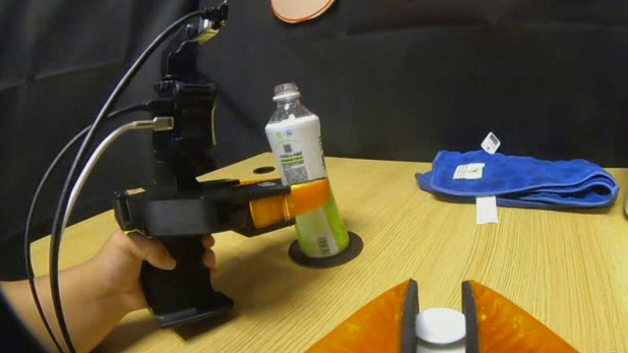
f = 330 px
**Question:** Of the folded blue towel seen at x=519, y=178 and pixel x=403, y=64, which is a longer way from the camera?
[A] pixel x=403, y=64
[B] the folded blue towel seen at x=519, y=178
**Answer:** [A]

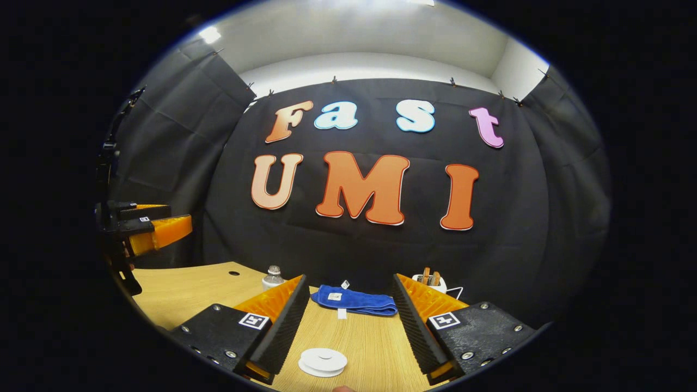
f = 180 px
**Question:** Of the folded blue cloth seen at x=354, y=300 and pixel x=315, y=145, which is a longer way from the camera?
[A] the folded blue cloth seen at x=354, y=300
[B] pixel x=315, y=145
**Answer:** [B]

